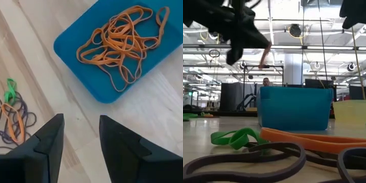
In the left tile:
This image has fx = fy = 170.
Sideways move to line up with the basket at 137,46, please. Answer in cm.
right by 10.0 cm
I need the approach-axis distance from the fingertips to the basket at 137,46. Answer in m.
0.172 m
